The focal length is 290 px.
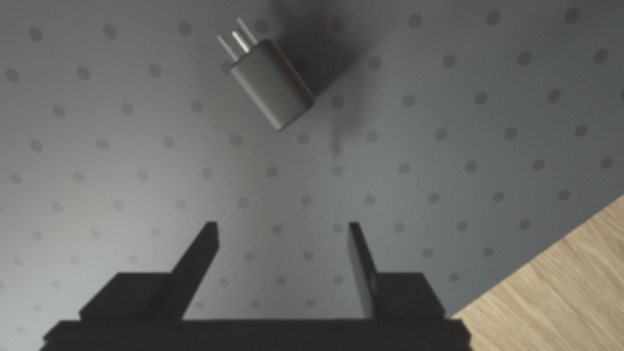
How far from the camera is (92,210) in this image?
0.201 m

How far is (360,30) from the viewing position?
0.163m

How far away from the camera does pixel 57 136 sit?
0.185m

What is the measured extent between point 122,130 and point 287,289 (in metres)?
0.157

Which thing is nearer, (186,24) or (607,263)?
(186,24)

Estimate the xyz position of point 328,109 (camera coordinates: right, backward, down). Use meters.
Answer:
(0.010, -0.178, -0.040)

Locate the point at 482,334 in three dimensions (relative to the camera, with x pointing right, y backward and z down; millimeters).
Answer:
(649, -1111, 608)

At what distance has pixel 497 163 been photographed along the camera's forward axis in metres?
0.187

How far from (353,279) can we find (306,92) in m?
0.144

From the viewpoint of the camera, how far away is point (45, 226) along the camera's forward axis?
0.206 meters

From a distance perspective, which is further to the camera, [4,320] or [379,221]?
[4,320]

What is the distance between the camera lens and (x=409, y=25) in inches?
6.40

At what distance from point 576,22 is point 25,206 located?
36.1cm

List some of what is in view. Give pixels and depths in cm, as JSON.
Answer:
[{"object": "plug", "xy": [268, 80], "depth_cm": 13.6}]

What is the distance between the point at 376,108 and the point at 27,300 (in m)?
0.299

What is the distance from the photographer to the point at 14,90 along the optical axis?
0.176 meters

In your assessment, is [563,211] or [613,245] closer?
[563,211]

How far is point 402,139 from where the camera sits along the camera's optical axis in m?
0.183
